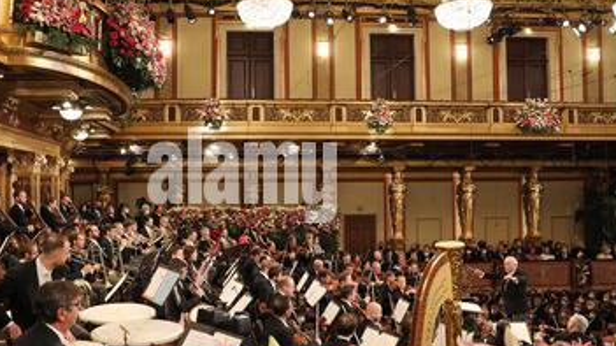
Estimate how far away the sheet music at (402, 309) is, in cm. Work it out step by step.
Edge pixels: (406, 299), (395, 322)
Actual size ~ 26.5 cm
Size in pixels = sqrt((406 - 395)**2 + (322 - 299)**2) = 25 px
Focal length ~ 600 px
Distance = focal length * actual size / size in pixels = 600 * 26.5 / 25 = 636.0 cm
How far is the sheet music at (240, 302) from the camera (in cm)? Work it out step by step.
Edge pixels: (250, 293), (231, 316)
Actual size ~ 28.4 cm
Size in pixels = sqrt((250 - 231)**2 + (316 - 293)**2) = 30 px
Distance = focal length * actual size / size in pixels = 600 * 28.4 / 30 = 568.0 cm
